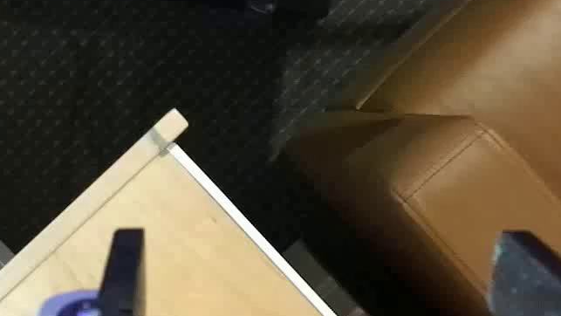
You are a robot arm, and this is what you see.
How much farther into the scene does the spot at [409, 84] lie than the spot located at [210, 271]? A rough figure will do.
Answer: 27 cm
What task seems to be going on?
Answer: The gripper seems to be reaching towards a purple object on a wooden surface.
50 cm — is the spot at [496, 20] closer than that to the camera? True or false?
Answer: false
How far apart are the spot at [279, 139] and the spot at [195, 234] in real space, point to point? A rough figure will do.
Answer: 70 cm
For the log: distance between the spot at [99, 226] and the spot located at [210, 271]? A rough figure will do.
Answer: 11 cm
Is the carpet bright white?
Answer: No, it's dark.
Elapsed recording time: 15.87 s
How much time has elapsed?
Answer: 15.87 s
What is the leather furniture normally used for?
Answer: Sitting on
